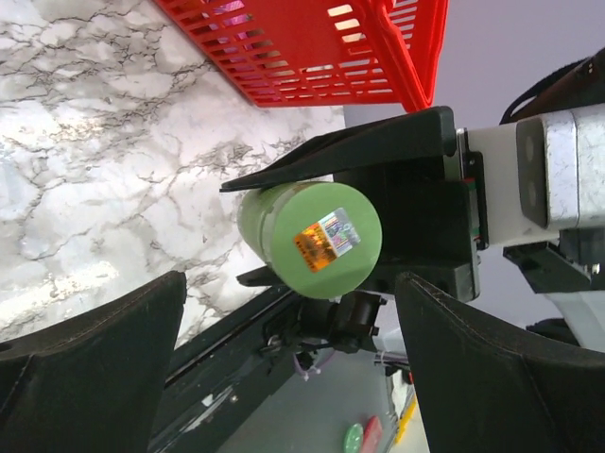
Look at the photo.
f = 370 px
Tell me how far into the scene pixel (94, 343) sits, measured from the camera. -> Roughly 8.4 centimeters
Tell me how far into the scene pixel (419, 204) sits, measured from the camera. -> Roughly 19.5 centimeters
Tell me how far into the scene pixel (427, 316) sits, measured from the camera. -> Roughly 11.0 centimeters
Tell me how far into the scene pixel (368, 308) sits, measured from the camera. -> Roughly 54.0 centimeters
